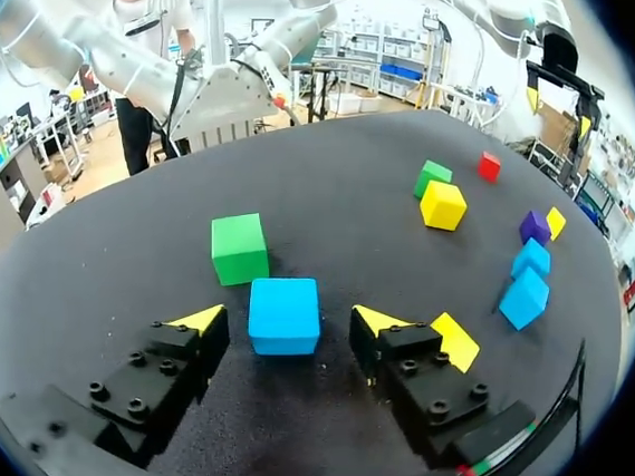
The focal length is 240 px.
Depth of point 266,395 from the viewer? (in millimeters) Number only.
95
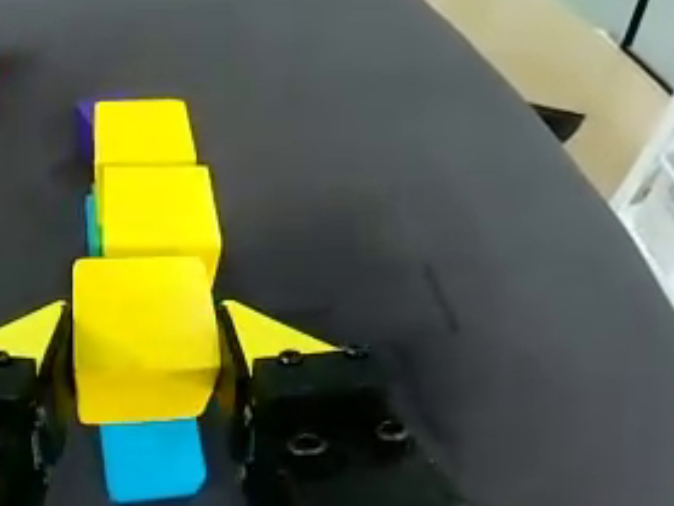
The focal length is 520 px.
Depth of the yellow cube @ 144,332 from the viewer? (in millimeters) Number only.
97
